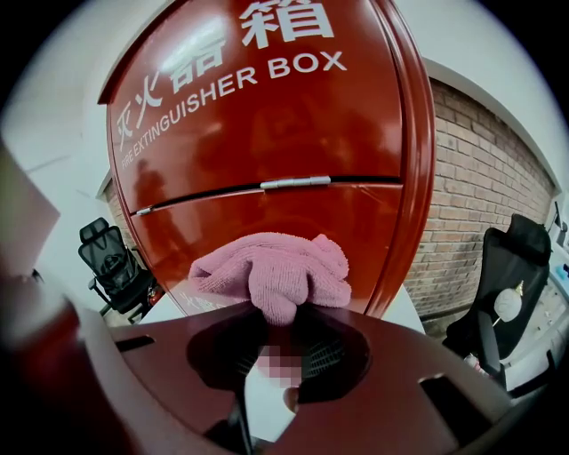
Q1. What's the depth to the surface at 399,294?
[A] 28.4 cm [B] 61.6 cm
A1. A

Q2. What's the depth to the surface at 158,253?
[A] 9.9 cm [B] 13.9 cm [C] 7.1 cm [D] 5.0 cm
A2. B

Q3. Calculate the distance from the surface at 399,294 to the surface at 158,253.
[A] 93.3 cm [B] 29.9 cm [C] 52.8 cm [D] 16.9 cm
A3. C

